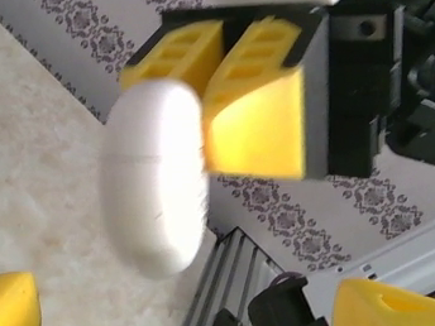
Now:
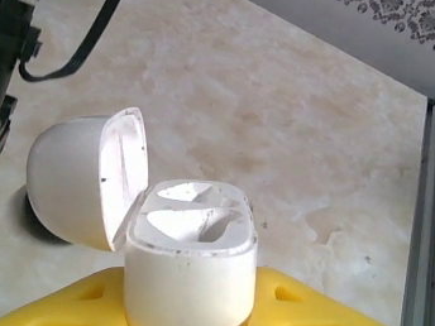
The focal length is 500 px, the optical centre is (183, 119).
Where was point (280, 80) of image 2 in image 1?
[92, 204]
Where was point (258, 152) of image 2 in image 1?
[49, 280]
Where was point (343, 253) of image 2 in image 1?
out of view
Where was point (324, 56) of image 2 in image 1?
hidden
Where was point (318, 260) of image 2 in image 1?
out of view
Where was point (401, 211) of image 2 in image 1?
out of view
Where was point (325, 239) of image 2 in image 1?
out of view
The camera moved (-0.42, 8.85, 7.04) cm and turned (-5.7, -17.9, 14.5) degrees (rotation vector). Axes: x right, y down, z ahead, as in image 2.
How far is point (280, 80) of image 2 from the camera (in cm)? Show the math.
Match in image 1: (92, 204)
Lens distortion: small
With the camera's turn undone = (92, 204) rotated by (5.7, 17.9, -14.5) degrees = (266, 154)
Shift in y = 154 - 80 = 74 px
Pixels from centre = 154 - 119 = 35 px
Depth = (focal length * move down - pixels from centre * move ahead) / shift = (500 * 8.85 - 35 * 7.04) / 74 = (4425 - 246.4) / 74 = 4178.6 / 74 = 56.5 cm
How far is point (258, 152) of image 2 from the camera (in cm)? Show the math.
Match in image 1: (49, 280)
Lens distortion: small
With the camera's turn undone = (49, 280) rotated by (5.7, 17.9, -14.5) degrees = (244, 232)
Shift in y = 232 - 152 = 80 px
Pixels from centre = 232 - 119 = 113 px
Depth = (focal length * move down - pixels from centre * move ahead) / shift = (500 * 8.85 - 113 * 7.04) / 80 = (4425 - 795.52) / 80 = 3629.48 / 80 = 45.4 cm
